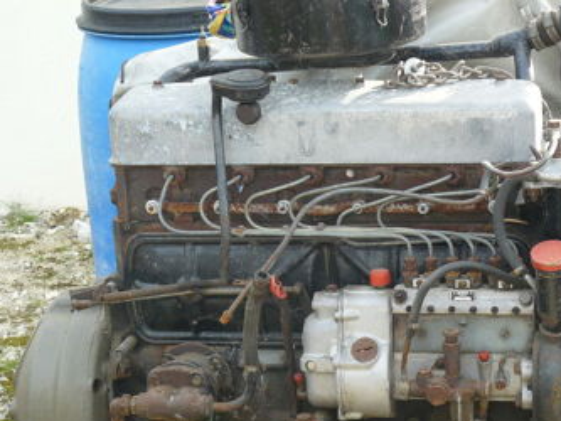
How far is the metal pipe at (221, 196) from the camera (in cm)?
253.7
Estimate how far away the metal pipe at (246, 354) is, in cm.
255.4
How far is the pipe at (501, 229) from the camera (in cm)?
251.4
